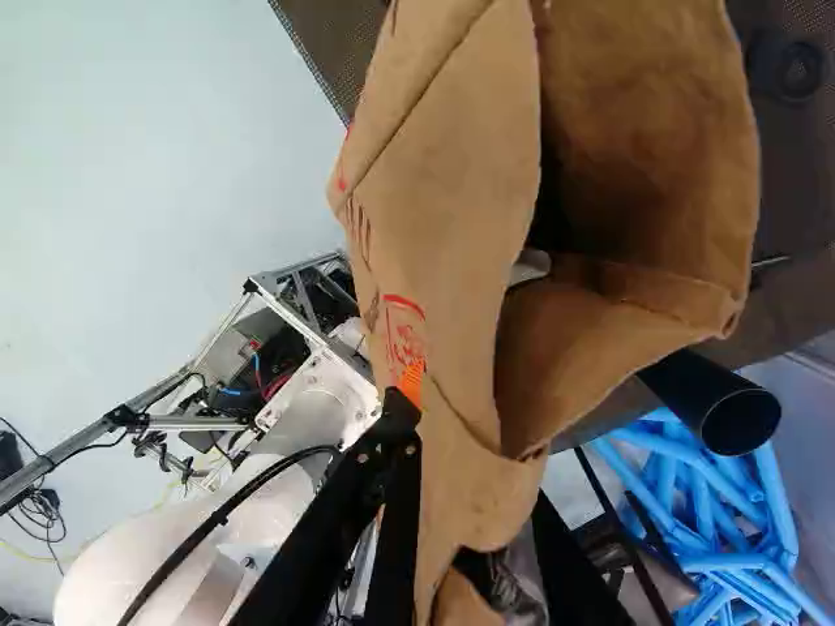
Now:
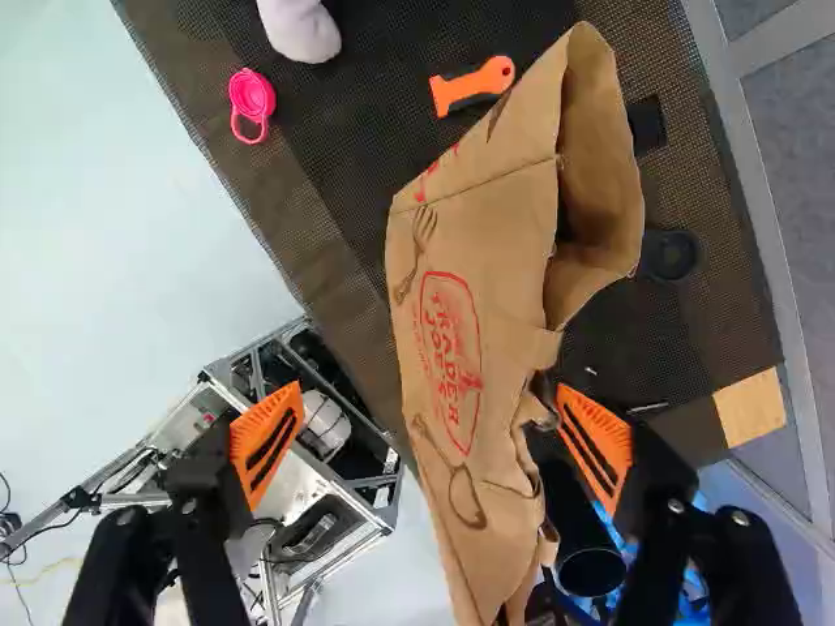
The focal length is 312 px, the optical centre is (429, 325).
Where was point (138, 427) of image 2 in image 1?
hidden
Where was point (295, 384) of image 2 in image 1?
moved
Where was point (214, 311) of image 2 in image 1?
[239, 257]
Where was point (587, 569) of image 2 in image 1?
[728, 428]
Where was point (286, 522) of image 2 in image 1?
[344, 447]
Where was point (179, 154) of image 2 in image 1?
[191, 83]
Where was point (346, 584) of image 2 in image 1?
hidden
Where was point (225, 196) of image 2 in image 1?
[242, 126]
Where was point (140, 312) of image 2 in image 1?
[161, 264]
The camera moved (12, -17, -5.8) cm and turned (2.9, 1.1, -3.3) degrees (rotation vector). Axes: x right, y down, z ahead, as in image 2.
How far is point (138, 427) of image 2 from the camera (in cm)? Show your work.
In image 1: hidden, so can't triangulate
Depth by eye ≈ 131.2 cm
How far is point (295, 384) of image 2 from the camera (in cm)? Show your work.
In image 1: it moved, so can't triangulate
Depth by eye ≈ 17.0 cm
